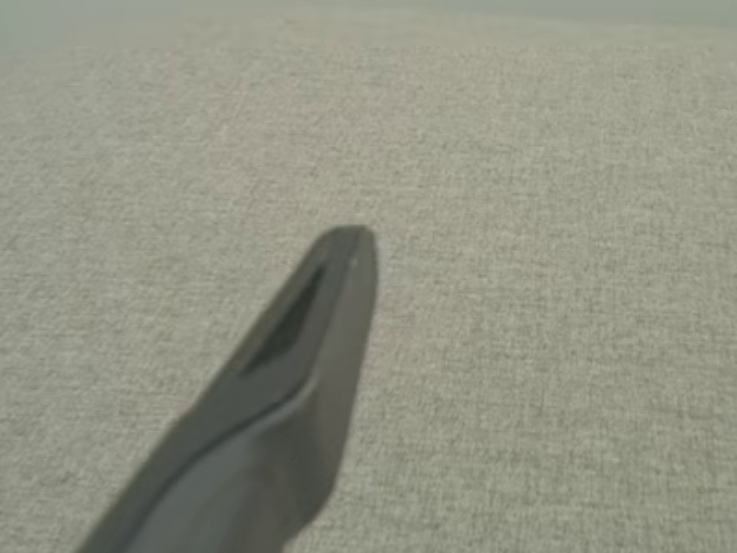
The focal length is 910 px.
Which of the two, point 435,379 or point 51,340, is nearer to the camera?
point 435,379

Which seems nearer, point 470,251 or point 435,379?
point 435,379

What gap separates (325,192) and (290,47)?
13.0cm

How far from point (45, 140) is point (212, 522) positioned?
1.047 feet

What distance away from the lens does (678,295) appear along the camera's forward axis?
25.2 cm

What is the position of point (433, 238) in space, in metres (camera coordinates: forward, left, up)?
(0.284, -0.021, 0.012)

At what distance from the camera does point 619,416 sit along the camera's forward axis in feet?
0.733

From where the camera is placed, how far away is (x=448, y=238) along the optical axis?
11.16 inches

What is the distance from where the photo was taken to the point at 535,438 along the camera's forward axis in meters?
0.222

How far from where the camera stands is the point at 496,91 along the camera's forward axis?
0.357 meters

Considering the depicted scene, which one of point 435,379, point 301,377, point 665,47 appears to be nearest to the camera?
point 301,377

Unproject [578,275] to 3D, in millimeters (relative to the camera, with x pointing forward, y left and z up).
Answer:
(264, -62, 0)

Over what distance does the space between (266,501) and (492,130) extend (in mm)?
267

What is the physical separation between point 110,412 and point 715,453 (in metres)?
0.152

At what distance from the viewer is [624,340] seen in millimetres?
242

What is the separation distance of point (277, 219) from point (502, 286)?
8.0 cm

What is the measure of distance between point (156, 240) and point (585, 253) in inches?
5.32

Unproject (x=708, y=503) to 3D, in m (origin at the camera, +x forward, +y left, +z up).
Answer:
(0.202, -0.078, -0.053)

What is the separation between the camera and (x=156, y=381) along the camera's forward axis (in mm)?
253

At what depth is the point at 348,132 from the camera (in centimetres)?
34.2

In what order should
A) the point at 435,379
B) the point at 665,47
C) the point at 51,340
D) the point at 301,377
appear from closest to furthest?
the point at 301,377 → the point at 435,379 → the point at 51,340 → the point at 665,47

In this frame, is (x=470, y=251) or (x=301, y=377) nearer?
(x=301, y=377)

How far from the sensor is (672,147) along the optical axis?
1.027ft
